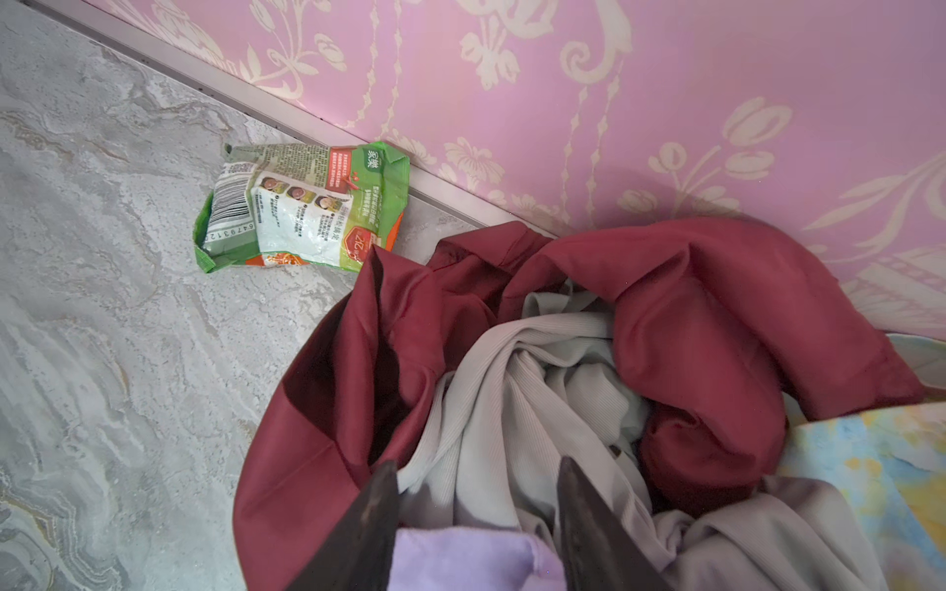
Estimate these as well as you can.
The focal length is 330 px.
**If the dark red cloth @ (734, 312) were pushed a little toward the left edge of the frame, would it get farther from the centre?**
no

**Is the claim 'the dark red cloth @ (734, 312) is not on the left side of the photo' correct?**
yes

